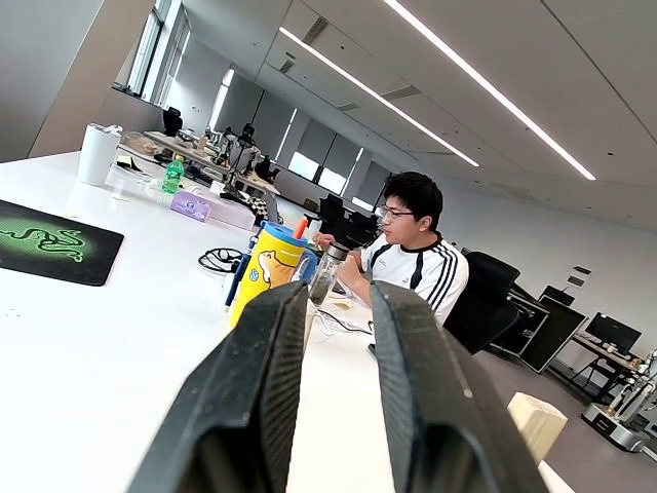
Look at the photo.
* **depth reading for pixel (413, 238):** 1.120 meters
* **nearer item, pixel (177, 164) vs pixel (24, 418):** pixel (24, 418)
* **pixel (380, 272) depth from viewpoint:** 1.212 meters
